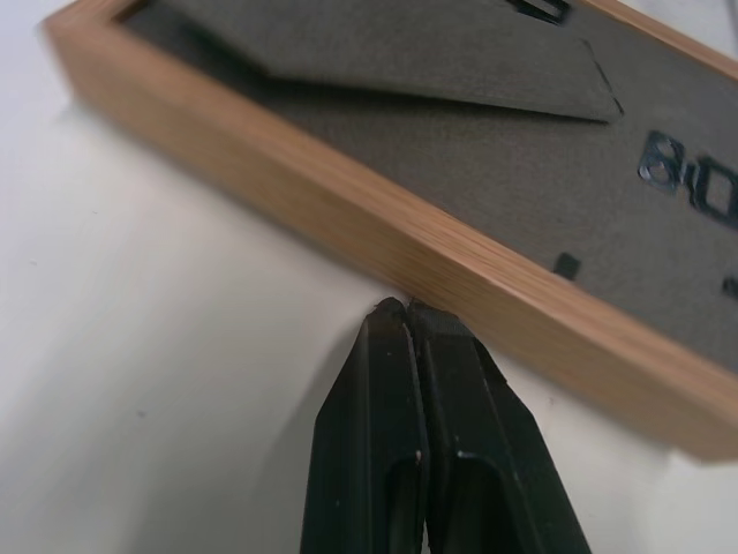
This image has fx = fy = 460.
Which lies at a shorter distance from the camera: the spot at pixel (511, 206) or the spot at pixel (420, 417)?

the spot at pixel (420, 417)

what depth is the spot at pixel (504, 321) at

91mm

Say the depth of the spot at pixel (625, 519).

97mm

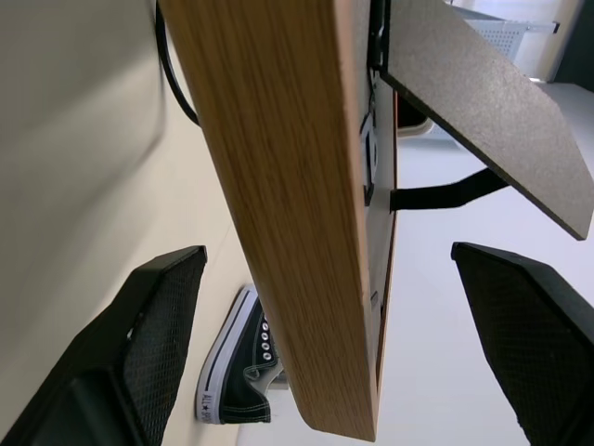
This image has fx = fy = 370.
what depth is the spot at pixel (527, 336) at

73mm

Say the depth of the spot at pixel (562, 282).

72mm

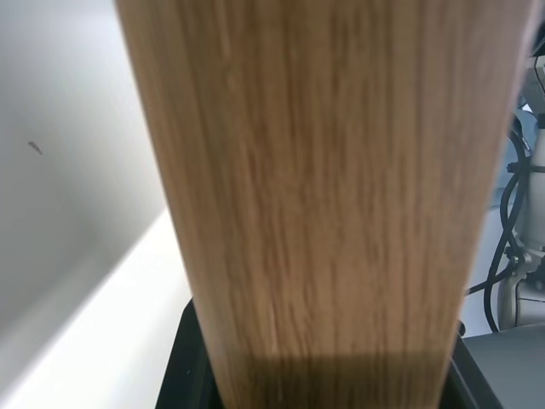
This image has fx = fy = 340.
what depth is the spot at pixel (410, 184) at

43mm

Say the depth of the spot at pixel (172, 106).

40mm

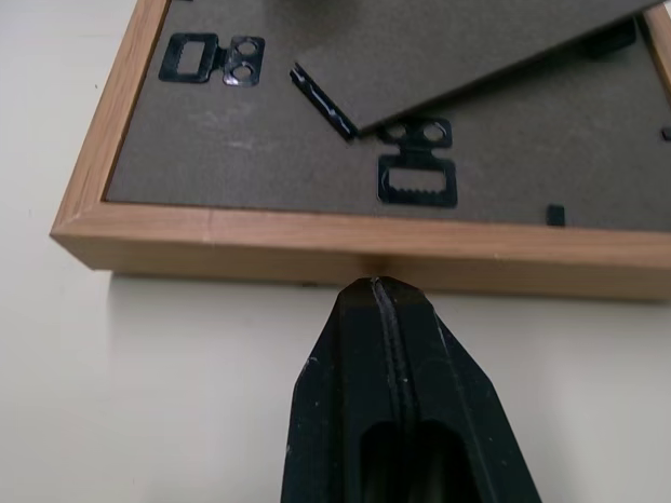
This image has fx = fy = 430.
what depth is the spot at pixel (152, 254) at

97mm

Say the depth of the spot at pixel (153, 72).

115mm

